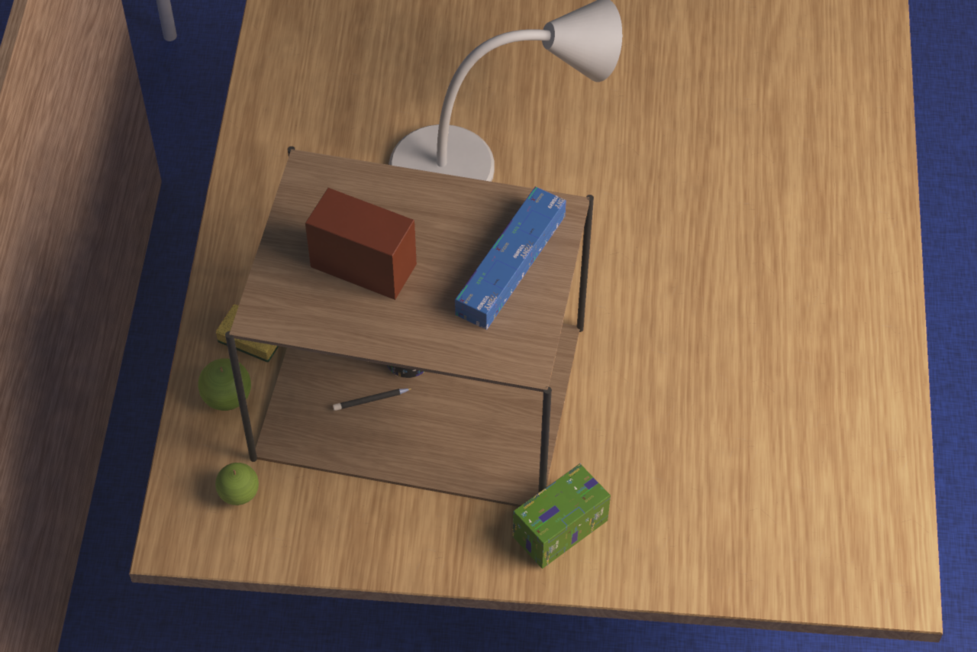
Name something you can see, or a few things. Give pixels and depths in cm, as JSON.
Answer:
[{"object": "box", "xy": [561, 515], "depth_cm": 262.7}]

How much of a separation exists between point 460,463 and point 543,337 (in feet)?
1.089

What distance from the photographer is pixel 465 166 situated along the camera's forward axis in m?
3.036

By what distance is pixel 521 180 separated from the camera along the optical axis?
9.988ft

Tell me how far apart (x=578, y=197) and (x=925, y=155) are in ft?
5.005

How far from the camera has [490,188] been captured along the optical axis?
8.628 feet

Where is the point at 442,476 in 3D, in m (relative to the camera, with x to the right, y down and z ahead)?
(-0.065, 0.212, 2.739)

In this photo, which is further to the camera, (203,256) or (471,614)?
(471,614)

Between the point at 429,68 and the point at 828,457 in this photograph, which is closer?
the point at 828,457

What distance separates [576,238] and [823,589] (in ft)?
1.936

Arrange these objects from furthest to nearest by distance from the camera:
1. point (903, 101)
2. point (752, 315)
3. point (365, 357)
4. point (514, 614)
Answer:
point (514, 614)
point (903, 101)
point (752, 315)
point (365, 357)

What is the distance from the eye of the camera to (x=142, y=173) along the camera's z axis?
3.711 meters

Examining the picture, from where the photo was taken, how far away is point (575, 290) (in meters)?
2.927

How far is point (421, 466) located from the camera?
2.748 m

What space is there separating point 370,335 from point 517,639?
100.9 centimetres

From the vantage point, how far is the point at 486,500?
2.724 m

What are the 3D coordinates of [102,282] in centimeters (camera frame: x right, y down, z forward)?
(-69.0, -7.7, 345.8)

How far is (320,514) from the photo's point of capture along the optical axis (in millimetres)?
2713
